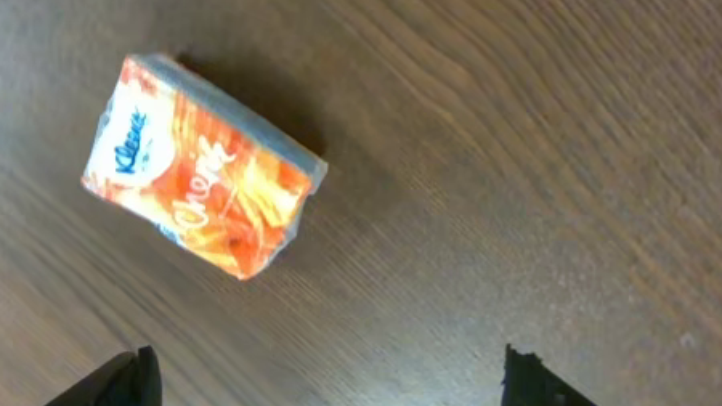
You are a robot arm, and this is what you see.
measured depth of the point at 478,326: 208 mm.
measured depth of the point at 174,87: 164 mm.
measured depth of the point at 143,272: 209 mm.
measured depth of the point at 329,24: 183 mm.
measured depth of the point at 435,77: 186 mm.
